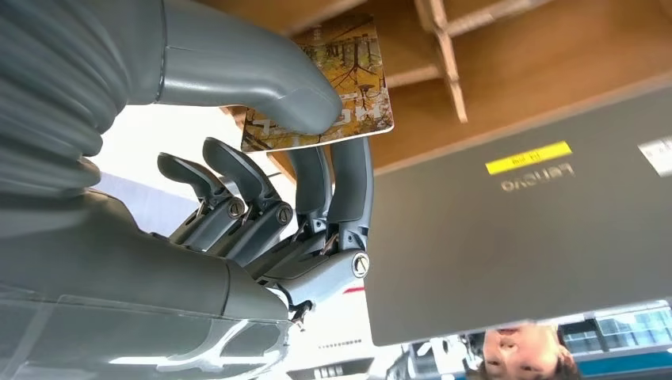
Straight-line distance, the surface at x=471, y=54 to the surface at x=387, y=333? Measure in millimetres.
240 mm
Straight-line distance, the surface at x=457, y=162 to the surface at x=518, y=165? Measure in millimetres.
59 mm
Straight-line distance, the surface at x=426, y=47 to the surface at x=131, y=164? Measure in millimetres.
395 mm
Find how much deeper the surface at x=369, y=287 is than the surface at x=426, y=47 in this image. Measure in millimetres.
174 mm
